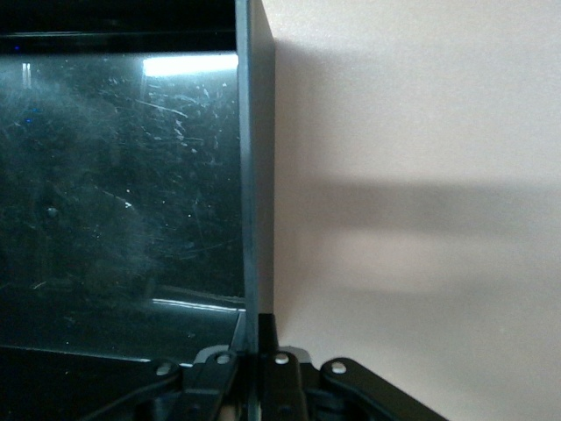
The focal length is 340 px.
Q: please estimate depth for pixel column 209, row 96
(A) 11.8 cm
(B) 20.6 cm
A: (B)
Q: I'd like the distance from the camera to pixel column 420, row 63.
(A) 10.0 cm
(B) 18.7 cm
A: (B)
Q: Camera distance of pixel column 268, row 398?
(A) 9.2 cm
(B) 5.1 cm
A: (A)
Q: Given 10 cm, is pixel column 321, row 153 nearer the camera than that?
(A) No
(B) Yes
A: (A)
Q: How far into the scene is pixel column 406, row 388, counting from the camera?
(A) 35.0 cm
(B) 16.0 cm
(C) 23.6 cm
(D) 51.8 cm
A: (C)
